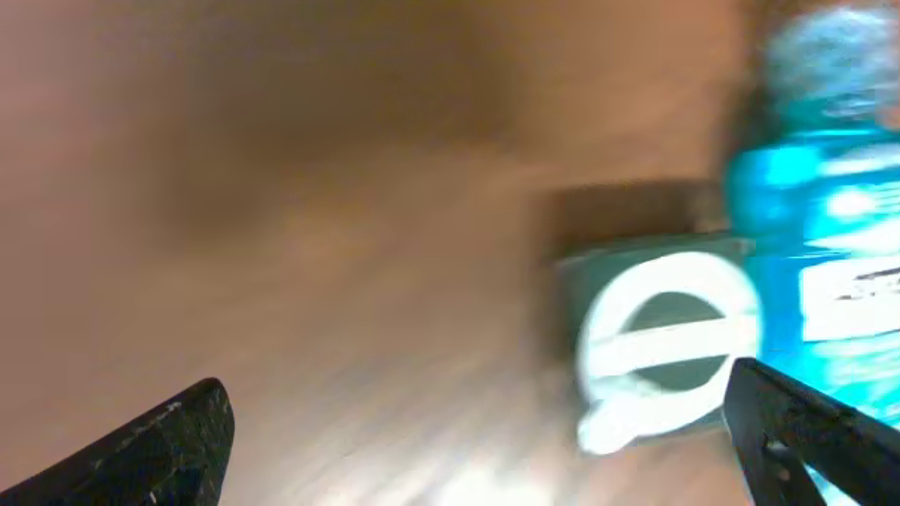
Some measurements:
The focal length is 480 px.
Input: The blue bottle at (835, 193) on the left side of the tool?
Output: no
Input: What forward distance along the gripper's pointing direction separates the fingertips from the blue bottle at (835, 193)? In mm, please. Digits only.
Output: 74
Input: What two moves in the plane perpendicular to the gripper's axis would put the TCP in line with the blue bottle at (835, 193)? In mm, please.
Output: 117 to the right / 20 up
